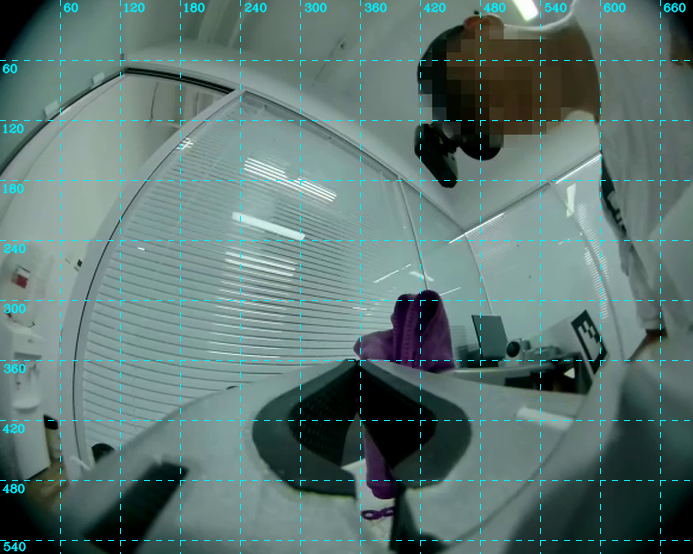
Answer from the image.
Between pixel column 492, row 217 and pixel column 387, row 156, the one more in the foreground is pixel column 387, row 156.
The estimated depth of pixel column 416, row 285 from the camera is 90.1 centimetres.
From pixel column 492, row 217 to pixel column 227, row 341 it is 252.8 centimetres.
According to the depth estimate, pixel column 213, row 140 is 51.9 centimetres from the camera.
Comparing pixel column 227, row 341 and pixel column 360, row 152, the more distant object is pixel column 360, row 152.
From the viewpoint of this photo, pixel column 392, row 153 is 152.1 centimetres away.
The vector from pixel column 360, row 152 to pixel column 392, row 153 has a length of 58.4 centimetres.
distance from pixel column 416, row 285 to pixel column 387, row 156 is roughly 121.7 centimetres
